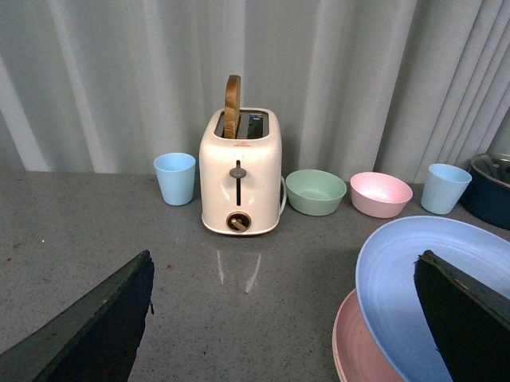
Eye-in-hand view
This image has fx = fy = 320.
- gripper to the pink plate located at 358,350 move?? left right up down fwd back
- In gripper coordinates, the offset from the fingertips to the pink plate located at 358,350 is 11.2 cm to the right, 26.9 cm down and 15.0 cm forward.
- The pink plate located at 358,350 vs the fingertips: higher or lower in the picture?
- In the picture, the pink plate located at 358,350 appears lower than the fingertips.
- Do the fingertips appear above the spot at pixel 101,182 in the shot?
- No.
